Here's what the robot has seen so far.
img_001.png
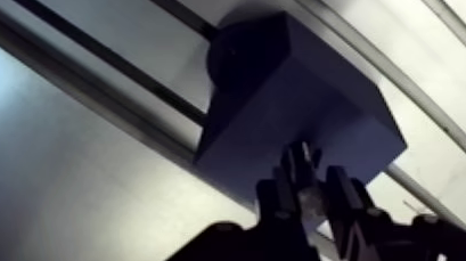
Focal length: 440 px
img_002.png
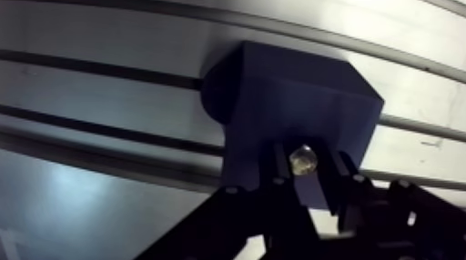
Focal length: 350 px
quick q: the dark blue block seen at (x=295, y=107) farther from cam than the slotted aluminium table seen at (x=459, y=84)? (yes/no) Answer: no
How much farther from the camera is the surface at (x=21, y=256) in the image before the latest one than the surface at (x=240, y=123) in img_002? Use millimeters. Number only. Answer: 172
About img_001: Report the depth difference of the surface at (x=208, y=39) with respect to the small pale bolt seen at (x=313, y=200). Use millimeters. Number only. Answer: 81
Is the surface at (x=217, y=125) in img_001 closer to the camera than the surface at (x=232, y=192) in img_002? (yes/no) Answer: no
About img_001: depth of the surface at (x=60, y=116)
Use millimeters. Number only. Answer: 270
